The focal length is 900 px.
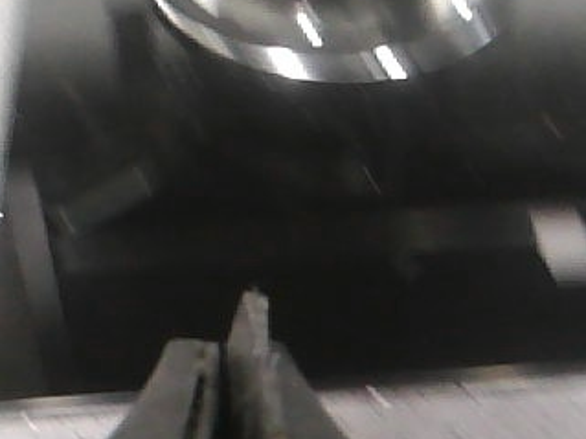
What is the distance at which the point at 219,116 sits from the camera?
1.206 ft

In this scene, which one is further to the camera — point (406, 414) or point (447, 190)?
point (447, 190)

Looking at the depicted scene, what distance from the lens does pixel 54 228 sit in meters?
0.321

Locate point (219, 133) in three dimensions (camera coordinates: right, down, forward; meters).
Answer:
(-0.030, -0.035, 0.360)

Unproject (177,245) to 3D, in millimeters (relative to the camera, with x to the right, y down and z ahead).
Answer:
(-41, 9, 318)

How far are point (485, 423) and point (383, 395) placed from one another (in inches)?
1.24

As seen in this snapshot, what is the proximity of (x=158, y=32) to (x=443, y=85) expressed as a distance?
13.0cm

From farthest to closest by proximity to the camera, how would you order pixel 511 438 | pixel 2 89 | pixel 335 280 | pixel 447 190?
pixel 2 89 → pixel 447 190 → pixel 335 280 → pixel 511 438

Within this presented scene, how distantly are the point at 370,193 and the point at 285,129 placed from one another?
0.048 meters

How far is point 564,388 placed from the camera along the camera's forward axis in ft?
0.950

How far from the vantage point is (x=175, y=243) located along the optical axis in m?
0.318

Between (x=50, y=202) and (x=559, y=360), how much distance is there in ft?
0.606

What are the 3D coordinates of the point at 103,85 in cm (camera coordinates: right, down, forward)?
(-8.1, -5.7, 38.0)

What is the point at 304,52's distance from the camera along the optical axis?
1.256ft

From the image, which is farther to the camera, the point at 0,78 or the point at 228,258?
the point at 0,78

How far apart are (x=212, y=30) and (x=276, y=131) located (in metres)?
0.062

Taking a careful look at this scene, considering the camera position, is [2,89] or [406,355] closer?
[406,355]

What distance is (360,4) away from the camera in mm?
396

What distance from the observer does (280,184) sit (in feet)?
1.120

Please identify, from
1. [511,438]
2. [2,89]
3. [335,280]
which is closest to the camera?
[511,438]

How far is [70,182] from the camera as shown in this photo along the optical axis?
0.338 meters

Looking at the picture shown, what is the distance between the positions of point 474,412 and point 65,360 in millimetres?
128

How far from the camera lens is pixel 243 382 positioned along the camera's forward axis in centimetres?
11.1
